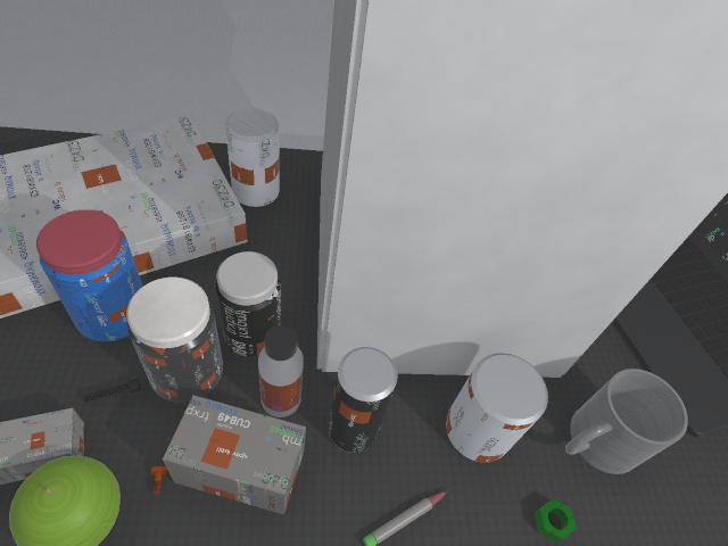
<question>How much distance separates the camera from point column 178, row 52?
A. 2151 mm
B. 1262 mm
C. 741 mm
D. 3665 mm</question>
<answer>A</answer>
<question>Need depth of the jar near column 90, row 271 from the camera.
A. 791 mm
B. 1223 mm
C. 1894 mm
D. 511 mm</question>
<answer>D</answer>
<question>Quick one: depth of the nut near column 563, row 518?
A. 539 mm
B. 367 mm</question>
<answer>A</answer>
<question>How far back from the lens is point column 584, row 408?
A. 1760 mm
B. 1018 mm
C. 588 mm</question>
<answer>C</answer>
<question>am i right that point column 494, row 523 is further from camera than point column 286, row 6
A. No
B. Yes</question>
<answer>A</answer>
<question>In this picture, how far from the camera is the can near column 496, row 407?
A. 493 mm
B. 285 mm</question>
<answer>A</answer>
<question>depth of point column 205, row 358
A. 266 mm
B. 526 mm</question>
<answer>B</answer>
